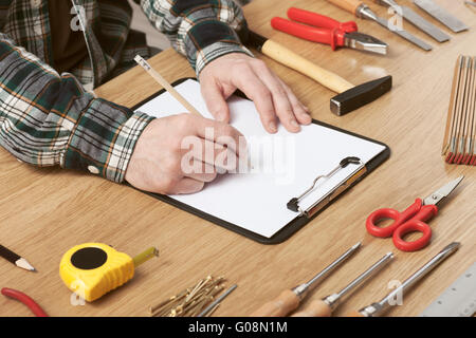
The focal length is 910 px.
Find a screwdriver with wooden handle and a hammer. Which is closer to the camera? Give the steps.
Screwdriver with wooden handle: at (299, 290), depth ≈ 90.6 cm
Hammer: at (324, 76), depth ≈ 123.2 cm
Compare the depths: 90.6 < 123.2
Closer: screwdriver with wooden handle
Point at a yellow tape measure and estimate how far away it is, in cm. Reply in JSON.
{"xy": [98, 268], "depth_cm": 93.4}
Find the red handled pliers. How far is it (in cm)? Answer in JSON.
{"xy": [327, 31], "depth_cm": 131.6}
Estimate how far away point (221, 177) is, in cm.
108.9
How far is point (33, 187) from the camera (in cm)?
110.3
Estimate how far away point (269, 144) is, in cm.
113.4
